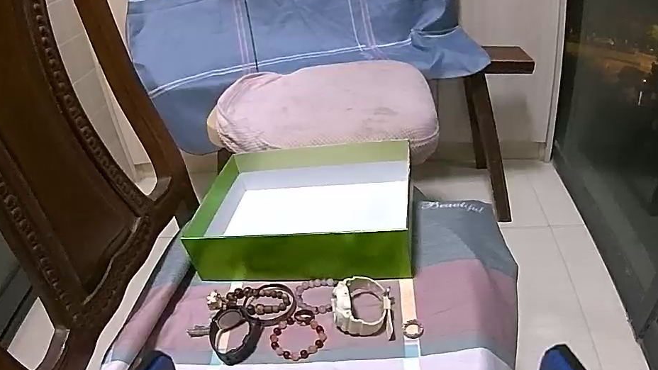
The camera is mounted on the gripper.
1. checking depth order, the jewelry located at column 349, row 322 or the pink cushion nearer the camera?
The jewelry
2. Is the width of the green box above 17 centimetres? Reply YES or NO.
YES
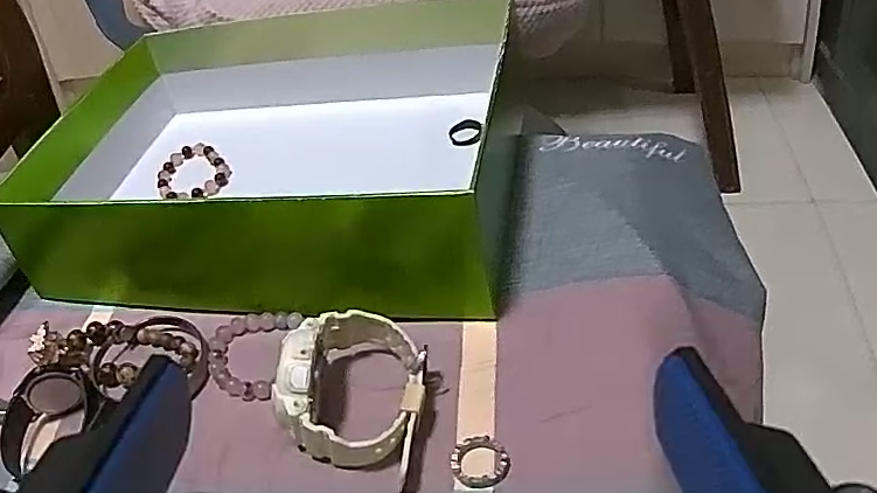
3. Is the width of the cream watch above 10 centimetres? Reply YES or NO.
NO
